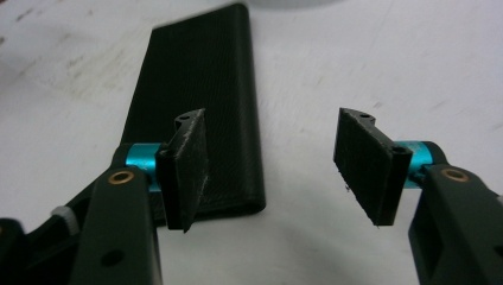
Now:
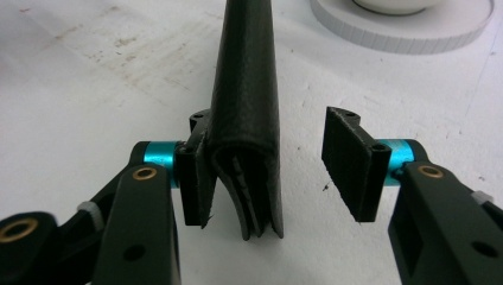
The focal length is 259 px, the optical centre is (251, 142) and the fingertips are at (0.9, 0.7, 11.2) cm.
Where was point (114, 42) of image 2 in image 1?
[65, 65]
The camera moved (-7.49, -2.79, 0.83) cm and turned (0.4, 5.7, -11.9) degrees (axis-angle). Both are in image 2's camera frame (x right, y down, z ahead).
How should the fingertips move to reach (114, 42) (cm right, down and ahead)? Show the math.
In image 1: (65, 65)
Lens distortion: small
Without the rotation = (65, 65) rotated by (-0.4, -5.7, 11.9) degrees = (46, 19)
Disparity in x = 46 − 114 = -68 px
Pixels from centre = 46 − 251 = -205 px
Depth = (focal length × move right − pixels from centre × move ahead) / disparity = (259 × (-7.49) − (-205) × 0.83) / (-68) = (-1939.91 − (-170.15)) / (-68) = -1769.76 / (-68) = 26.0 cm
Right of the camera ≈ -13.9 cm
Down from the camera ≈ -10.1 cm
From the fingertips = (right, down, depth) − fingertips = (-13.9, -10.1, 26.0) − (0.9, 0.7, 11.2) = (-14.8, -10.8, 14.8) cm
Would closing now pinch that exact spot? no
